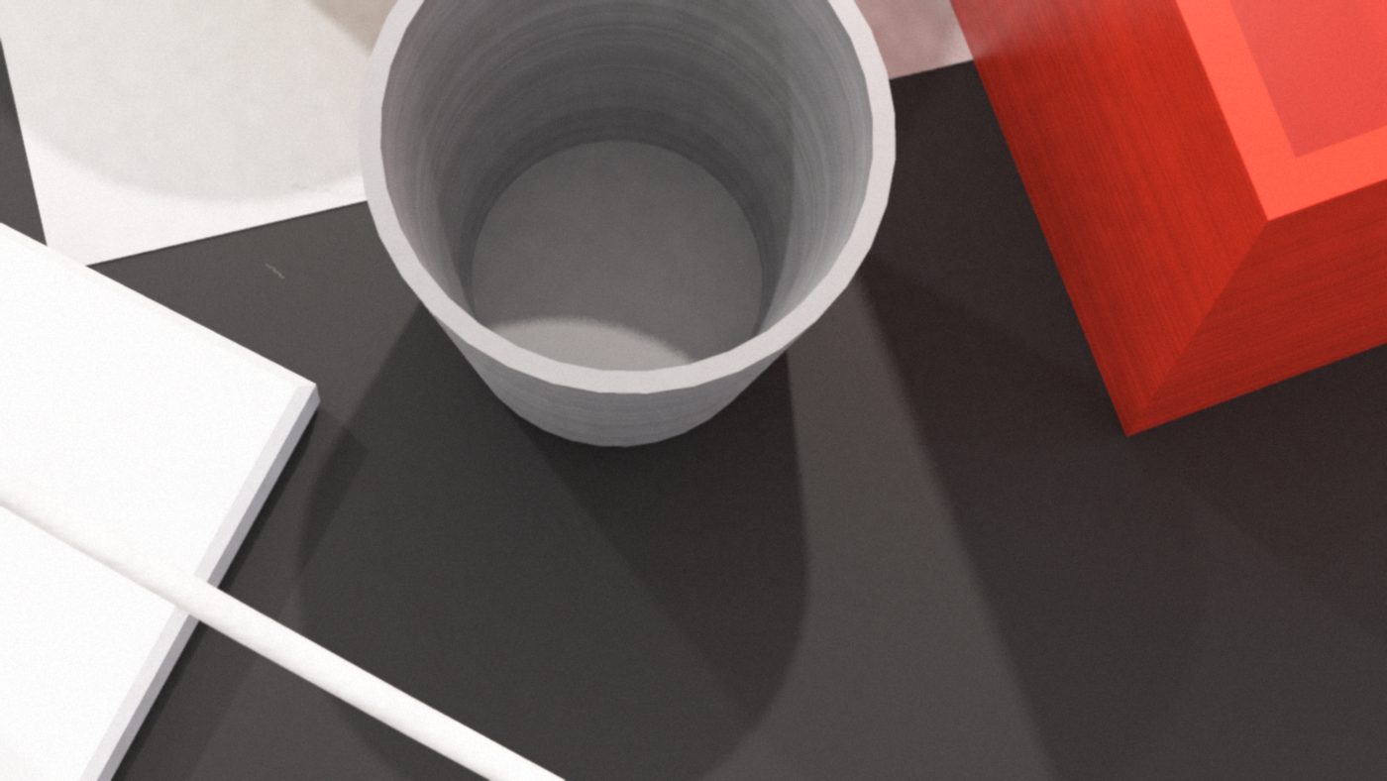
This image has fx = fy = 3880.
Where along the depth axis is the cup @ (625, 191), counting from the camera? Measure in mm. 598
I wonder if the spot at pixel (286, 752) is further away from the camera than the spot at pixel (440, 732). yes
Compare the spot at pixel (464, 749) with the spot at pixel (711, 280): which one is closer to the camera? spot at pixel (464, 749)
